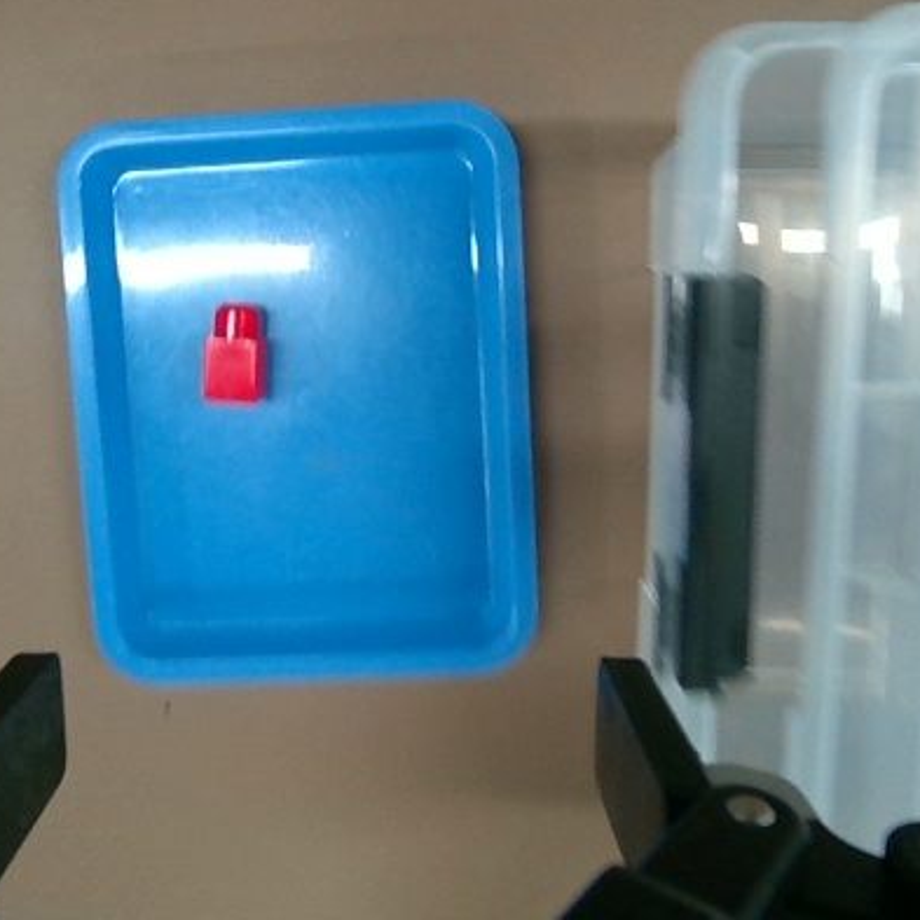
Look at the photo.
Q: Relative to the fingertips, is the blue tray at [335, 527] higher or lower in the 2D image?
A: Higher.
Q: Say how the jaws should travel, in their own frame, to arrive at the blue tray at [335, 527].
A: Left: 22 mm; down: 70 mm; forward: 390 mm.
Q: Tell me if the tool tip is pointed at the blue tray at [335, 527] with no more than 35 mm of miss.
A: Nope.
